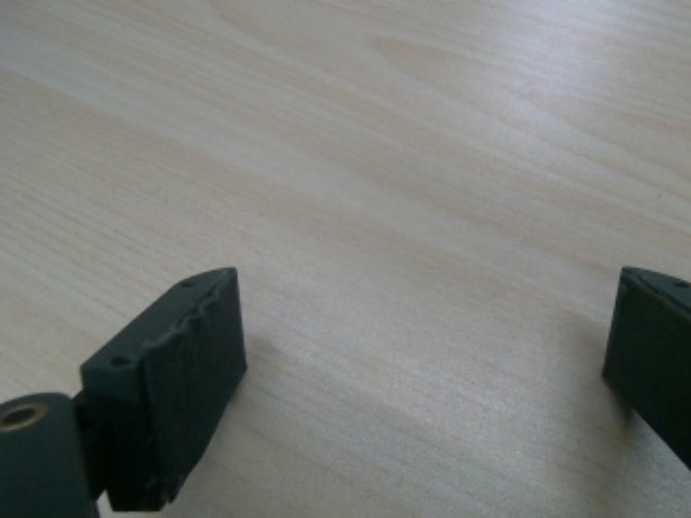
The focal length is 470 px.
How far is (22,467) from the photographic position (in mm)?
51

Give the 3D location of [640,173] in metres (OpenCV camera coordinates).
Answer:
(0.083, -0.024, 0.126)

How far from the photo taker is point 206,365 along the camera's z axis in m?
0.077

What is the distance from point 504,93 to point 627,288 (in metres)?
0.085

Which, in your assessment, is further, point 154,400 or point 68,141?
point 68,141

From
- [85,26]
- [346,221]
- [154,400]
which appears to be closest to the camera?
[154,400]

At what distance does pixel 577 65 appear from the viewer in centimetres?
14.7

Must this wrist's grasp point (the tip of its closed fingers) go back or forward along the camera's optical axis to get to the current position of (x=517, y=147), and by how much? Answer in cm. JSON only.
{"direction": "forward", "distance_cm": 2.1}

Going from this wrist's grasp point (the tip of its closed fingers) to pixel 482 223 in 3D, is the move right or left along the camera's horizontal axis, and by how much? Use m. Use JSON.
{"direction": "right", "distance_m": 0.019}

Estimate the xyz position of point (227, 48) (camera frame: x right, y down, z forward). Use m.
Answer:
(-0.039, -0.070, 0.159)

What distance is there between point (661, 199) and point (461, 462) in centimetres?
9.0

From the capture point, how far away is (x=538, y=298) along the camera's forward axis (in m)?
0.111

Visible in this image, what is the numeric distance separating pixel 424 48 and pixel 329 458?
0.128 meters

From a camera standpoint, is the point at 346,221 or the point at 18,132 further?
the point at 18,132

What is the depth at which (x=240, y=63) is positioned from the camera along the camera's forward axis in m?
0.155

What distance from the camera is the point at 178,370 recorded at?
0.069 metres

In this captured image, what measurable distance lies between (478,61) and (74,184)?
0.416ft

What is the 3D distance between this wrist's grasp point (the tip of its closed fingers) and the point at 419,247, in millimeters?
13

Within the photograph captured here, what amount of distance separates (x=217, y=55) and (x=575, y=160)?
118 millimetres

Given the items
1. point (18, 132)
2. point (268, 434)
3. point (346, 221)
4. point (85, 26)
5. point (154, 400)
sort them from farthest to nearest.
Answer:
point (85, 26)
point (18, 132)
point (346, 221)
point (268, 434)
point (154, 400)

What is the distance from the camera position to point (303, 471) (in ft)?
0.318

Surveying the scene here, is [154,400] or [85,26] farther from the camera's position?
[85,26]

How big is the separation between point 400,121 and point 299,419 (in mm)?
89

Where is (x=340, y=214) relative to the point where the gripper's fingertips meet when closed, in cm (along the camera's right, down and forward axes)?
(-1.9, -1.8, 1.4)

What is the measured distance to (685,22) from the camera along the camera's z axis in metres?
0.154

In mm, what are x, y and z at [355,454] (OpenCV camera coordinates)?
(2, 41, 98)

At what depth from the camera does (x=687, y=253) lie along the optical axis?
0.114 meters
